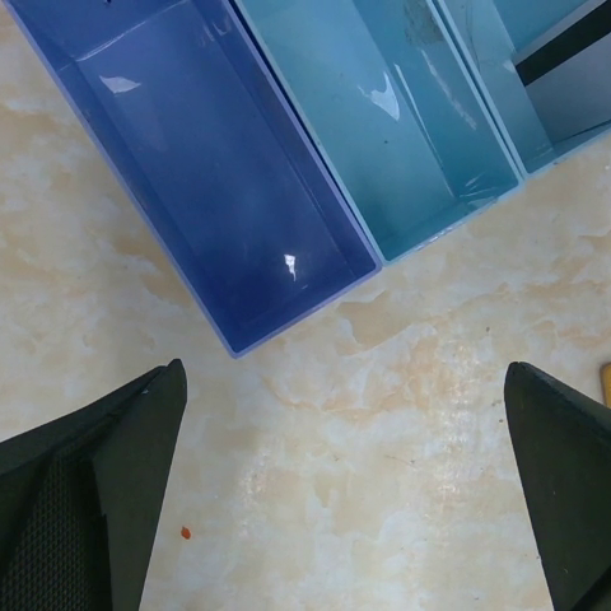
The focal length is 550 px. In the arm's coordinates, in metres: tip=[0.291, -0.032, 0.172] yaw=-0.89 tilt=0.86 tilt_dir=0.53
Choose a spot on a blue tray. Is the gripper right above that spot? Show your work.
Blue tray: pixel (155, 64)
Spot straight below the gripper: (293, 333)
Offset right in the picture ≈ -0.072 m
Offset up in the picture ≈ 0.138 m
Picture right, in the arm's axes = (cos(yaw), sin(yaw)) = (cos(-0.89), sin(-0.89)) = (0.629, -0.777)
Picture up, in the arm's axes = (-sin(yaw), cos(yaw)) = (0.777, 0.629)
Move = offset right × picture right + offset up × picture up = -0.072 × (0.629, -0.777) + 0.138 × (0.777, 0.629) = (0.062, 0.143) m
New position = tip + move = (0.291, -0.032) + (0.062, 0.143) = (0.353, 0.111) m
Distance to move = √(0.062² + 0.143²) = 0.156 m
Lined up (within 0.02 m)? 0.156 ≥ 0.02, so no
